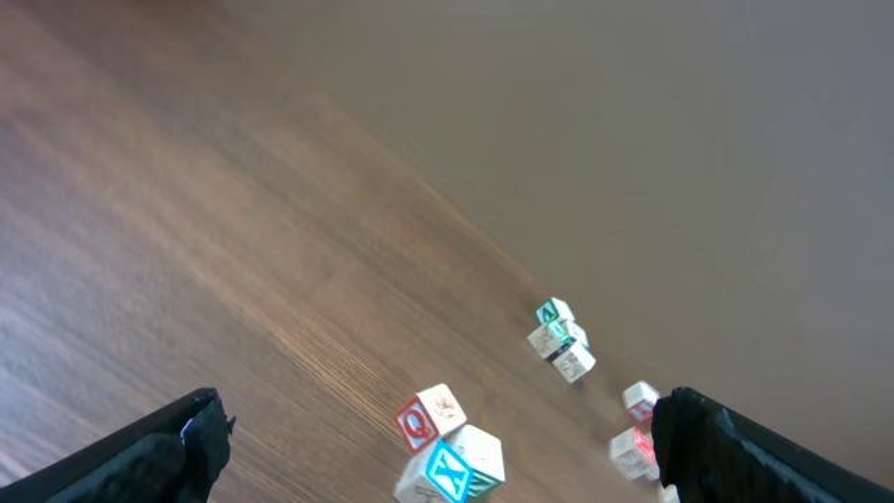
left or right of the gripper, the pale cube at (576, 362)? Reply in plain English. To bring the tool in line with the pale cube at (576, 362), nudge it right.
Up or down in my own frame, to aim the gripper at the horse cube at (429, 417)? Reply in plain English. For pointing at the horse cube at (429, 417), the required vertical shift in the gripper frame is down.
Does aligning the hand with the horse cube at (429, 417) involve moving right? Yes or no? No
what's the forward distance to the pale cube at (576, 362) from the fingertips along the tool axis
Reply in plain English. The forward distance from the fingertips along the approach axis to the pale cube at (576, 362) is 315mm.
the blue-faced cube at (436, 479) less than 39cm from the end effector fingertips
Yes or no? Yes
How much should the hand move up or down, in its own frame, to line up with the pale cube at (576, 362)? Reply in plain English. In the gripper frame, the vertical correction needed to align with the pale cube at (576, 362) is 249mm down.
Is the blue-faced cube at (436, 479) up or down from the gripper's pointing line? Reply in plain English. To aim directly at the blue-faced cube at (436, 479), the end effector must shift, in its own frame, down.
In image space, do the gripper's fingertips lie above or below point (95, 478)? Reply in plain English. In the shot, the gripper's fingertips are above point (95, 478).
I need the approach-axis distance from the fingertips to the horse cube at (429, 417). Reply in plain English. The approach-axis offset between the TCP and the horse cube at (429, 417) is 141mm.
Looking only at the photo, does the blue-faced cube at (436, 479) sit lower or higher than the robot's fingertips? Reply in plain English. In the photo, the blue-faced cube at (436, 479) appears lower than the robot's fingertips.
